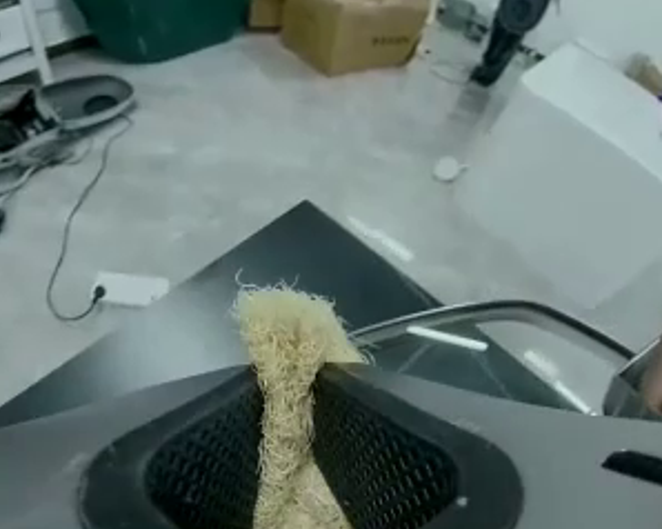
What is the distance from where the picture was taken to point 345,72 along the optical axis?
75.84 inches

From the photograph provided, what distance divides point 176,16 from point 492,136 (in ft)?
5.863

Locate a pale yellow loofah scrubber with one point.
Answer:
[287, 392]

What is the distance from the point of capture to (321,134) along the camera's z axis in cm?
151.8

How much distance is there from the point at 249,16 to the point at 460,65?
177.9 centimetres

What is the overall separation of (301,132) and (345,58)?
76.9cm

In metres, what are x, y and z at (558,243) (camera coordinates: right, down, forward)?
(0.885, -0.054, 1.212)

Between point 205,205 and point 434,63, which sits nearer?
point 205,205

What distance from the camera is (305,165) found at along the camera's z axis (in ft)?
4.508

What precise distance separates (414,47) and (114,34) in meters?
1.989

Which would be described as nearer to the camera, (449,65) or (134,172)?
(134,172)

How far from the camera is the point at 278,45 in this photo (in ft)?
6.613

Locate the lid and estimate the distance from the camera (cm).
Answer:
[540, 350], 112.5 cm

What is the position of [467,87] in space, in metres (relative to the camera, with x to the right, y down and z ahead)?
(1.045, -1.262, 2.216)

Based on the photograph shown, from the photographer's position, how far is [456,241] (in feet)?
4.346

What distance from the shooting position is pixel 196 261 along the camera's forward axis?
1011 millimetres

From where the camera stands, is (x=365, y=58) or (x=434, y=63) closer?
(x=365, y=58)

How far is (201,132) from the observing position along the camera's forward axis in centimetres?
134.8

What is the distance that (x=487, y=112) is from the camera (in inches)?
80.75
